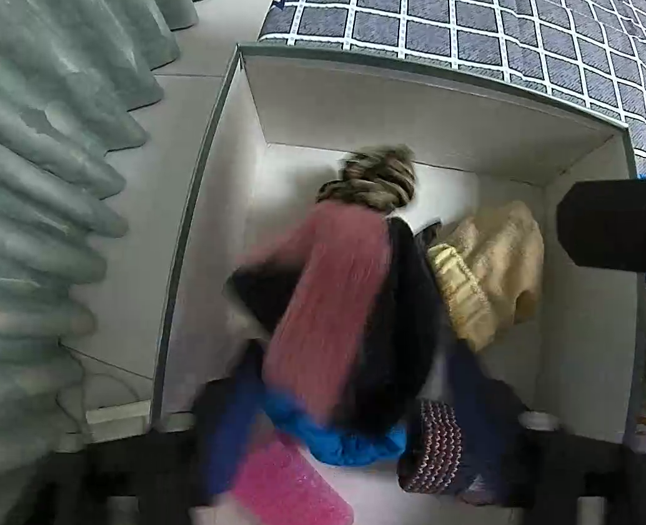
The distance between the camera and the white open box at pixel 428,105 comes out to 0.172m.
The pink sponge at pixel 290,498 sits 0.189m from the camera.
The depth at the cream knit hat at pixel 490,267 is 0.184m.
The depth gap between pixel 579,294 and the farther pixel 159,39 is 0.584m.
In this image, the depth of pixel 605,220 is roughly 0.060m.
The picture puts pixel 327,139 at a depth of 0.225m.
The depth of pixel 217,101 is 0.145m.
